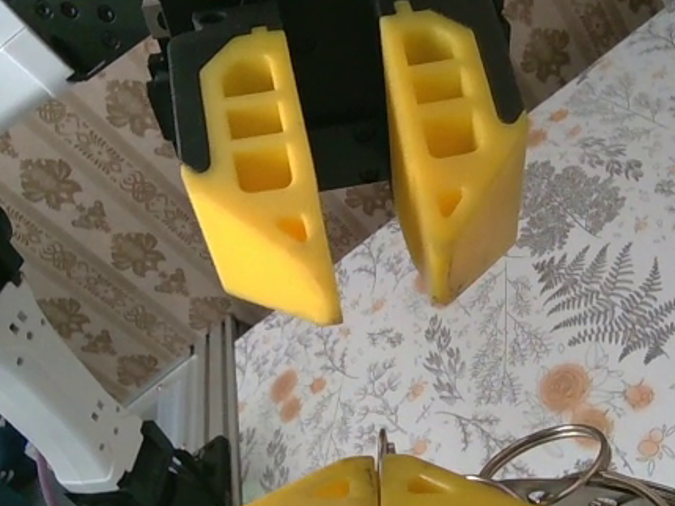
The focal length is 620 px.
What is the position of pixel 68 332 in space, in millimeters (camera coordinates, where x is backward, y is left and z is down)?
(-853, 365, 108)

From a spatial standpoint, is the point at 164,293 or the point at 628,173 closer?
the point at 628,173

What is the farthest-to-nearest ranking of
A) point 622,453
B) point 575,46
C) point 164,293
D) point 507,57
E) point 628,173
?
1. point 164,293
2. point 575,46
3. point 628,173
4. point 622,453
5. point 507,57

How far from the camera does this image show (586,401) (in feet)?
1.434

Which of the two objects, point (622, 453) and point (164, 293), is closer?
point (622, 453)

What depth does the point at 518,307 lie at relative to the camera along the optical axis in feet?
1.769

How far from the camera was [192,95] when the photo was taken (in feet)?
0.433

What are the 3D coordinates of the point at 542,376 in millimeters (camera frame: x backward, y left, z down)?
(-476, -161, 97)

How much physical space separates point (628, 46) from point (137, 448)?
0.666 metres

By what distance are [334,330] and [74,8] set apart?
1.670 feet

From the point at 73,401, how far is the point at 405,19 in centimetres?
42.7

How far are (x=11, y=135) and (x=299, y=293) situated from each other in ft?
2.320

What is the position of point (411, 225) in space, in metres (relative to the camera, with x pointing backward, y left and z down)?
(-0.132, -0.016, -0.006)

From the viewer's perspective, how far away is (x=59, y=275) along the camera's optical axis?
80.8 centimetres

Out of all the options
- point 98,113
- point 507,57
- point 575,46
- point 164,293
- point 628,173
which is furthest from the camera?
point 164,293

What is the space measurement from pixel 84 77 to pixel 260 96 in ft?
0.501

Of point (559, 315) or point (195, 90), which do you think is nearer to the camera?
point (195, 90)

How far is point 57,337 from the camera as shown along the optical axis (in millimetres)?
462

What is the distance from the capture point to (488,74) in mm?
129

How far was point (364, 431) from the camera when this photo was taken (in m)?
0.563

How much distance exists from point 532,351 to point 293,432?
0.860ft

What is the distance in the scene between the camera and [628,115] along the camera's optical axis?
61.0cm

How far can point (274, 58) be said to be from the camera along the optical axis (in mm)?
135
